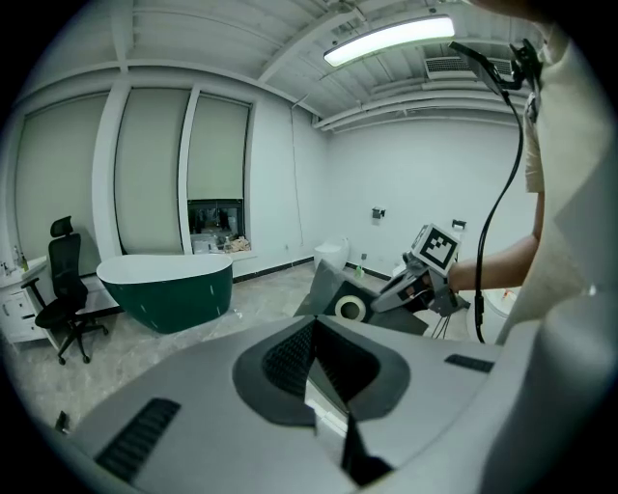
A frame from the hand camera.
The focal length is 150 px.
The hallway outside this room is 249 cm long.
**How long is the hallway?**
249 cm

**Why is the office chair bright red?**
The office chair is actually black, not red.

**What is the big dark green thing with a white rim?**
It's a freestanding bathtub.

**Going by depth from the camera, is the point at column 411, row 197 the nearer one relative to the point at pixel column 338, row 294? Return a boolean.**
false

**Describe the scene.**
A wide fisheye view shows a pale-walled room with a bathtub, an office chair and tall windows with lowered blinds. A gripper fills the foreground, and on the right a person's arm reaches out beside another device carrying a black-and-white square marker. A long light hangs from the ceiling, where pipes and beams are exposed.

